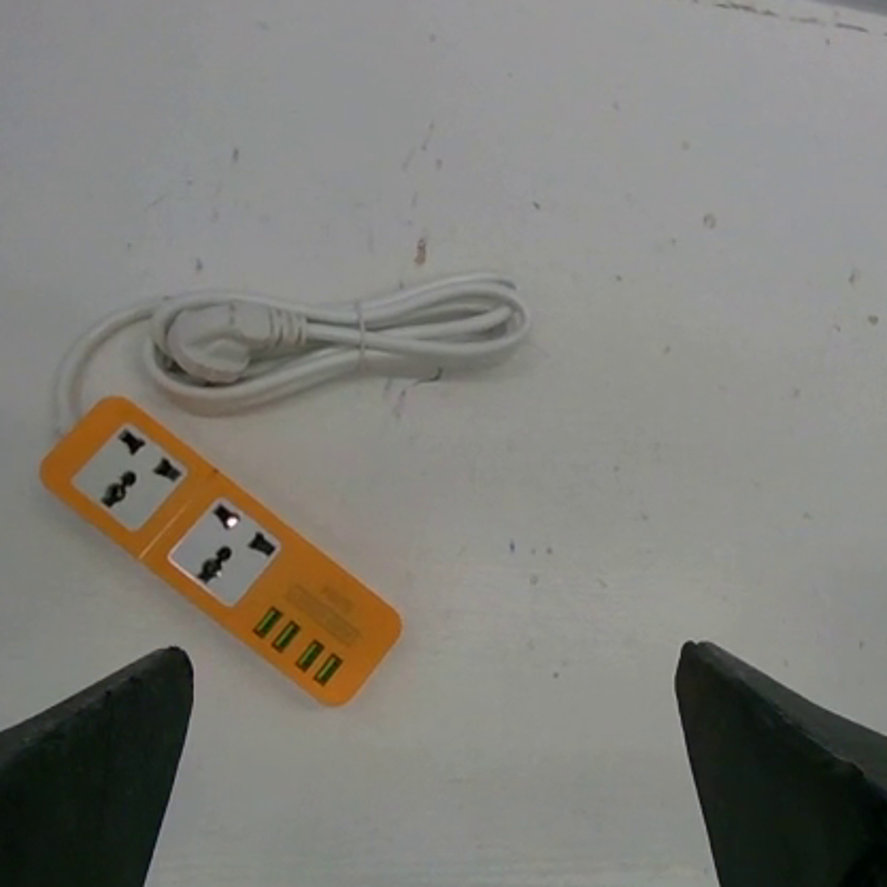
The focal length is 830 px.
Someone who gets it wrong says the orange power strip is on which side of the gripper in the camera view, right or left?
Right.
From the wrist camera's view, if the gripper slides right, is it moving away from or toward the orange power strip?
Away from.
